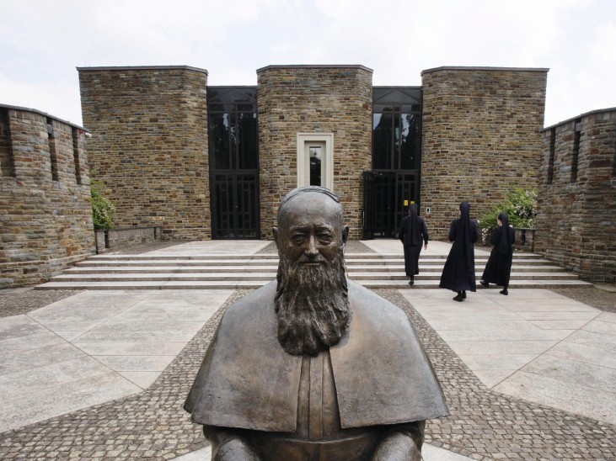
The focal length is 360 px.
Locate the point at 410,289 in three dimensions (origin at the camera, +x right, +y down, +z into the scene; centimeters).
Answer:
(233, 134, 797)

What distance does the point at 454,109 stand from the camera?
13.8 metres

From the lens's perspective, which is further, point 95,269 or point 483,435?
point 95,269

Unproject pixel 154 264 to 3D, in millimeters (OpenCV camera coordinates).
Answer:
(-4021, 897, 9592)

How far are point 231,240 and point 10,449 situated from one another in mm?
12044

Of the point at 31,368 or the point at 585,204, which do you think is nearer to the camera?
the point at 31,368

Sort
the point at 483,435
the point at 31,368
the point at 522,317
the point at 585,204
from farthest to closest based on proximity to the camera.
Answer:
the point at 585,204 → the point at 522,317 → the point at 31,368 → the point at 483,435

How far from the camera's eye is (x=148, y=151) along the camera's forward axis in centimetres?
1421

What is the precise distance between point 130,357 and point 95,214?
8.94 metres

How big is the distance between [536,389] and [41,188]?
10225 millimetres

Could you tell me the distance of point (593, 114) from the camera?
8097 millimetres

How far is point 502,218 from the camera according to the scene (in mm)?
7199

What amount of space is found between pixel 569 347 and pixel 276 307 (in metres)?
5.00

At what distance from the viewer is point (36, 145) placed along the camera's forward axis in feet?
27.8

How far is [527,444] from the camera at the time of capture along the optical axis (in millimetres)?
2823

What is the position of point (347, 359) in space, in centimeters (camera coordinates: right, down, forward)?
(16, 53, 145)

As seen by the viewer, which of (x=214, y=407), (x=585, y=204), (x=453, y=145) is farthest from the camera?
(x=453, y=145)

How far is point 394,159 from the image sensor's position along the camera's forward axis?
14.7 metres

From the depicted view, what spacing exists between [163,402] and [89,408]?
66cm

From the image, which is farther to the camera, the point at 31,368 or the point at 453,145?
the point at 453,145

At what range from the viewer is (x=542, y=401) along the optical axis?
11.2 ft

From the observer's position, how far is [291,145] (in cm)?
1384

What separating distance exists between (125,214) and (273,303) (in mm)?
14599
